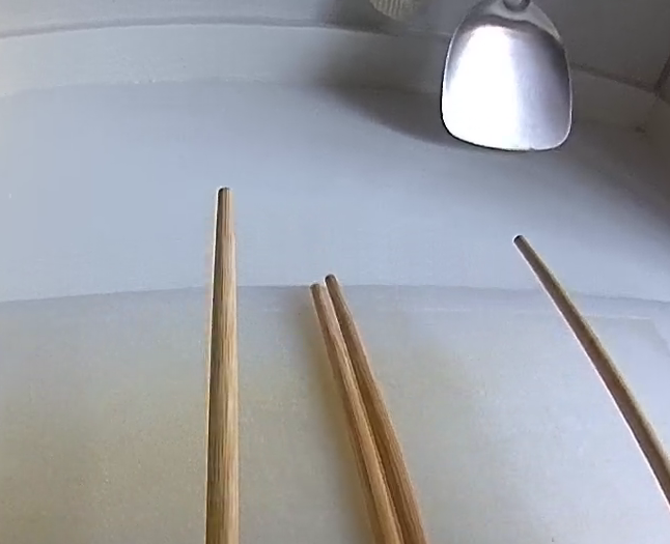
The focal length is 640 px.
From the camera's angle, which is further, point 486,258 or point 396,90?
point 396,90

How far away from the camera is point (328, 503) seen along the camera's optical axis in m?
0.180

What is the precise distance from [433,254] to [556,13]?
272 mm

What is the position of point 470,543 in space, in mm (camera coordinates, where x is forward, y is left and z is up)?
(181, -44, -81)

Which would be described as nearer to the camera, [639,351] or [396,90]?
[639,351]

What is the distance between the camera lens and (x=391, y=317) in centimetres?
24.4

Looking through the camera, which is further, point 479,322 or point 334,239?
point 334,239

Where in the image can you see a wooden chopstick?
(221, 381)

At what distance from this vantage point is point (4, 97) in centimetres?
34.1

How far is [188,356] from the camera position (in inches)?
8.23

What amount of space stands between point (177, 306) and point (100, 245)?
0.057 m

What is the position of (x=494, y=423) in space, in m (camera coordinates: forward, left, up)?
(0.219, -0.058, -0.051)

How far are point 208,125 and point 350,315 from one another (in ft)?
0.541

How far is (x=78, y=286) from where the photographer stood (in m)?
0.236

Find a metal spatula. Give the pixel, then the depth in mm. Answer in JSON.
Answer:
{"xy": [506, 70], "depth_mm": 364}

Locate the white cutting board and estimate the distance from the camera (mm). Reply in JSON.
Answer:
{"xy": [34, 485], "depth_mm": 162}

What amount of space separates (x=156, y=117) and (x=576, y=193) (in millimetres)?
256

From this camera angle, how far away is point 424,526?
0.595 feet

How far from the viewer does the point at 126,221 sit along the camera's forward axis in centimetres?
27.1

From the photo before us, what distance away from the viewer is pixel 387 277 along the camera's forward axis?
0.912 feet
